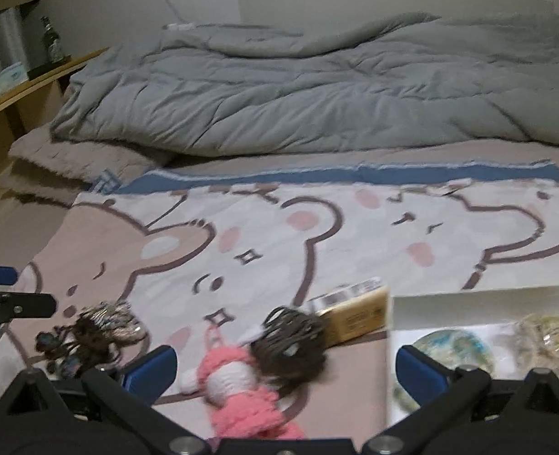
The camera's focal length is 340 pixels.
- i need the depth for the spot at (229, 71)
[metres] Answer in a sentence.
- Measured from the camera, the spot at (229, 71) is 0.798 m away.
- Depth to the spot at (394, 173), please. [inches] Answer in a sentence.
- Along the camera's viewing axis, the spot at (394, 173) is 22.0 in out.
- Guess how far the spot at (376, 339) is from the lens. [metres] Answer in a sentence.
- The spot at (376, 339) sits 0.312 m from the camera.
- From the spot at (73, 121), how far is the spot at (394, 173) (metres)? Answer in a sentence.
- In the real scene, the spot at (73, 121) and the spot at (394, 173) are separated by 0.679 m, point to point.
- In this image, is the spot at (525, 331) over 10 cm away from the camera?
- yep
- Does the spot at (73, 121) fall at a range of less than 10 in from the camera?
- nope
